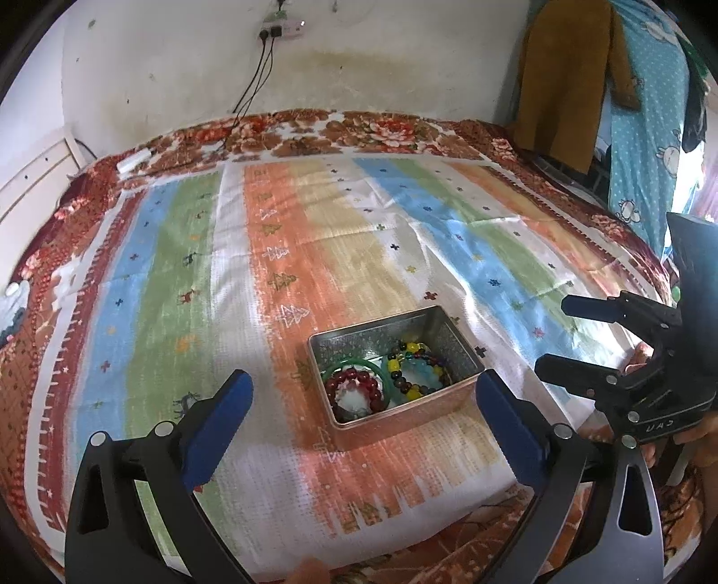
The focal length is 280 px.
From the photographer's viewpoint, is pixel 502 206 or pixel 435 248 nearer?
pixel 435 248

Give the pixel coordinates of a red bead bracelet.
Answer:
(354,388)

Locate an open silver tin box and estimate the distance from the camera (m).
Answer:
[453,392], 0.212 m

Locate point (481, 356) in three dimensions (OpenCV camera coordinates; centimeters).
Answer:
(13.7, 7.0, 29.4)

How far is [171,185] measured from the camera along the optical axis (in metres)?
0.562

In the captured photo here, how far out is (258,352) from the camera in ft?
0.939

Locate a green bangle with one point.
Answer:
(384, 379)

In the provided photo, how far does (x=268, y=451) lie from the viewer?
8.30 inches

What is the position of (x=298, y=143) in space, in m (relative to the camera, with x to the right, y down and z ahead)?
(-0.212, -0.498, 0.786)

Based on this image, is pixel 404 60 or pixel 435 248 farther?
pixel 404 60

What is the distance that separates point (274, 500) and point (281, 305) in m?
0.232

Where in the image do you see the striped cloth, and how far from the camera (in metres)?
(313,224), 0.479 metres

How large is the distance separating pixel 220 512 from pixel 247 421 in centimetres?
9.8

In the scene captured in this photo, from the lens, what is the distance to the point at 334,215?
1.652 feet

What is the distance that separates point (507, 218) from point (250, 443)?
694 millimetres

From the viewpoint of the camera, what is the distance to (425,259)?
0.435 m

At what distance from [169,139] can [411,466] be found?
1180mm

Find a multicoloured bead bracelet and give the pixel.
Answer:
[414, 375]

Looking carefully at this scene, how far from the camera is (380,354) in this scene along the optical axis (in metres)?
0.298

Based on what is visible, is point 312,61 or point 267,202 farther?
point 312,61

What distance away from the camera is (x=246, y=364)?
0.273m

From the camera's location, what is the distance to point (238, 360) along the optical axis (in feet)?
0.898

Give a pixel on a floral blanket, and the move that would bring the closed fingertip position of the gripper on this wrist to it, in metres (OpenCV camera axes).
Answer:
(359,130), offset (-0.016, -0.645, 0.756)
